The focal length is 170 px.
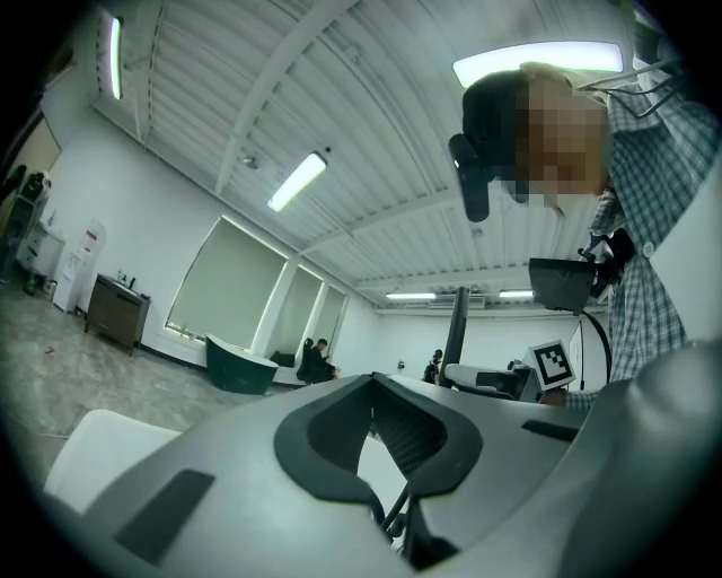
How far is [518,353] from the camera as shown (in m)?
3.048

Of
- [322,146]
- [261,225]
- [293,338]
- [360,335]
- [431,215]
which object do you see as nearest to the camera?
[322,146]

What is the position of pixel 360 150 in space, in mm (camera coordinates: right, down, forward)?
(-80, -1509, 1559)

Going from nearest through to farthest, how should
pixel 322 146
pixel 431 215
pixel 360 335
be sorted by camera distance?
pixel 322 146, pixel 431 215, pixel 360 335

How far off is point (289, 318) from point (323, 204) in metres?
2.538

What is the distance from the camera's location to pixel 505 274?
2.581 m

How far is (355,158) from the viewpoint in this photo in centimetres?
166.1

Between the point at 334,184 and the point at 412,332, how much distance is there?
4.209 metres

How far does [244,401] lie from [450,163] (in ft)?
13.237

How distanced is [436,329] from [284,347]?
12.697 ft

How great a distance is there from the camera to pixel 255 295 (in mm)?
3119

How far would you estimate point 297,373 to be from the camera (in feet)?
10.309

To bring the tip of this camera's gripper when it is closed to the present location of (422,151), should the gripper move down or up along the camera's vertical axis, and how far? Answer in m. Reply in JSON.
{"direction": "up", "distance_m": 1.471}

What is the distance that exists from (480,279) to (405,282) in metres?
1.577

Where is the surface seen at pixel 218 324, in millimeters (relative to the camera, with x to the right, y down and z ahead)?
(-2780, 673, 2529)

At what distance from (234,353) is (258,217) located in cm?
249.0

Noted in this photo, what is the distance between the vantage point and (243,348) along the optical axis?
2832mm

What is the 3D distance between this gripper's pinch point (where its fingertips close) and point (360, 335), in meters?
5.043

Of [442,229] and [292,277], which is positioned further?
[292,277]

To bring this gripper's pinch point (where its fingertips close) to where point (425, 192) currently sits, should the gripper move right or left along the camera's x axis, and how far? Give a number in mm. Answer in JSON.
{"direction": "right", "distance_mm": 711}

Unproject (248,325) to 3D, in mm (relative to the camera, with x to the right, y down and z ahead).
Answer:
(-2391, 750, 2969)

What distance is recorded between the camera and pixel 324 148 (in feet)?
5.146

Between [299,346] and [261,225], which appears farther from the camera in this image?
[299,346]

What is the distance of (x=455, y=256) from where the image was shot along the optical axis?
286.0 centimetres

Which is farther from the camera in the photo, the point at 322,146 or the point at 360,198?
the point at 360,198

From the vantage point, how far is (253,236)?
120.67 inches

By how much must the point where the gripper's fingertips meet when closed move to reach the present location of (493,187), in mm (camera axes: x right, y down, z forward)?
(1257, -1067, 1221)
